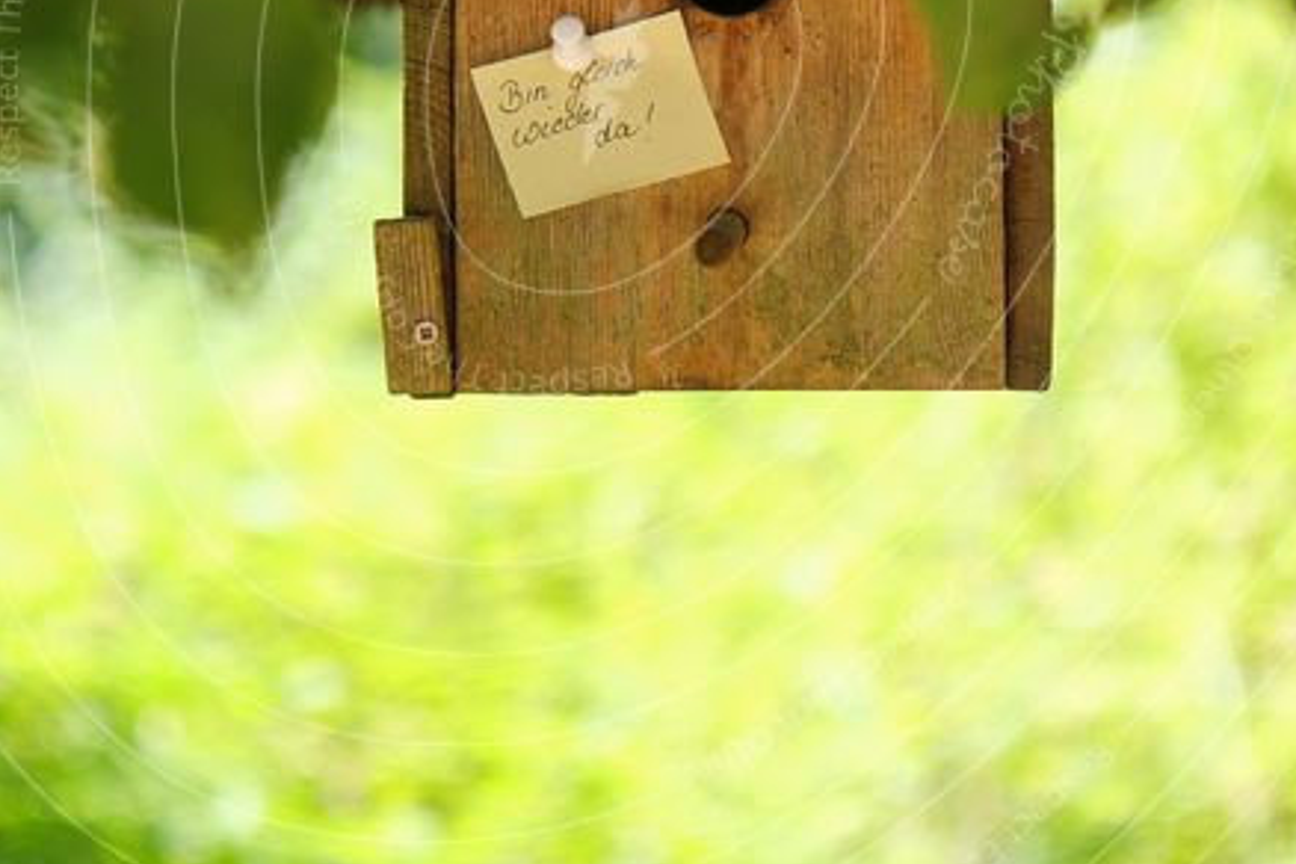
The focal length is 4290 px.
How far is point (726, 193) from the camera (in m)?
1.341
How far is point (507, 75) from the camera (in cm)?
133.8
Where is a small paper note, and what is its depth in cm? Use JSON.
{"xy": [602, 116], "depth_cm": 134.6}
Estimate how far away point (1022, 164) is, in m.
1.353
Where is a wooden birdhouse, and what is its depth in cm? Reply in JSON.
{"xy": [696, 28], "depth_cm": 134.6}
